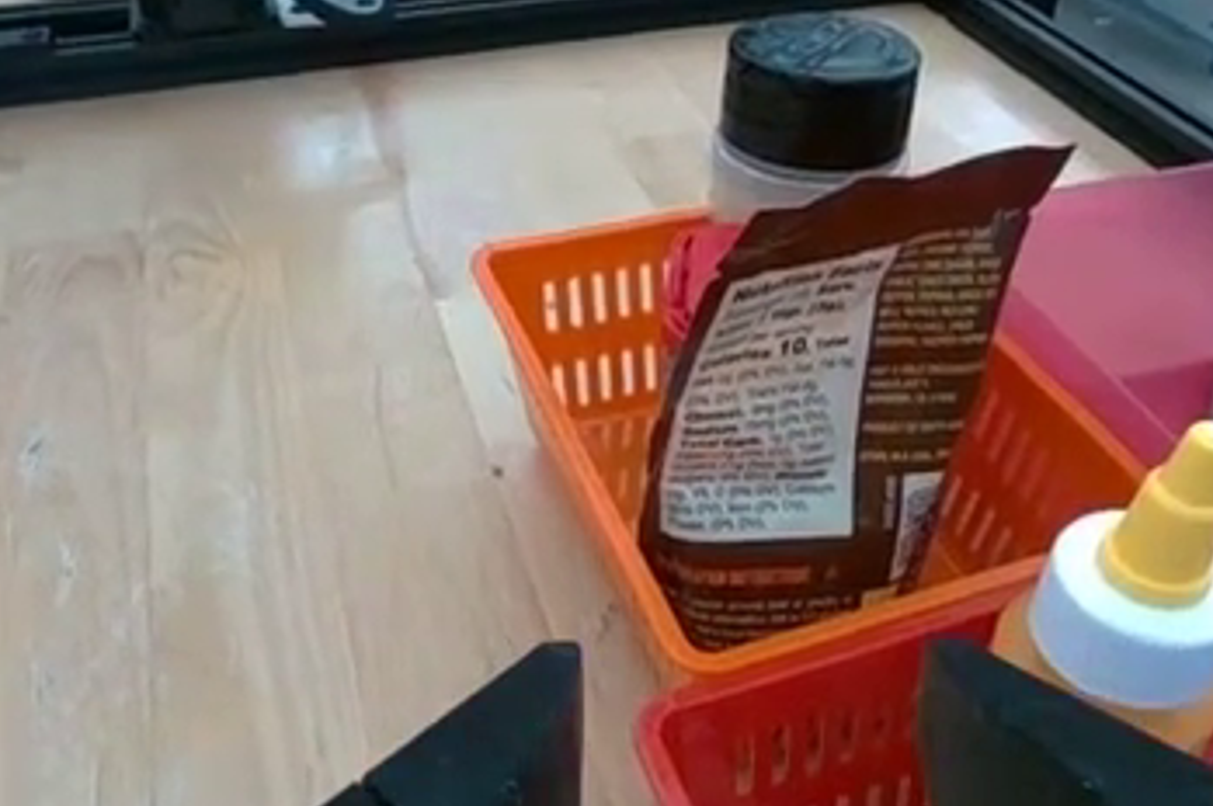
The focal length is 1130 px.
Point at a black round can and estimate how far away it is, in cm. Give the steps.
Position in the image: (815, 102)
Edge pixels: (721, 116), (912, 116)
Apparent size = 912 - 721 = 191 px
Actual size ≈ 4.3 cm
Depth = focal length × actual size / apparent size = 1130 × 4.3 / 191 = 25.4 cm
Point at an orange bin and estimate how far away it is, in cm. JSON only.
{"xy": [606, 383], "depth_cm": 32.7}
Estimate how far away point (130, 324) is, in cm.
37.0
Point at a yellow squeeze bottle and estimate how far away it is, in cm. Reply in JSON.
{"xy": [1127, 634], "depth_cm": 14.9}
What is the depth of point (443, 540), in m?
0.298
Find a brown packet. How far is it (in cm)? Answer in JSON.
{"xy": [835, 394], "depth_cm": 21.4}
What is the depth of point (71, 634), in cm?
27.2
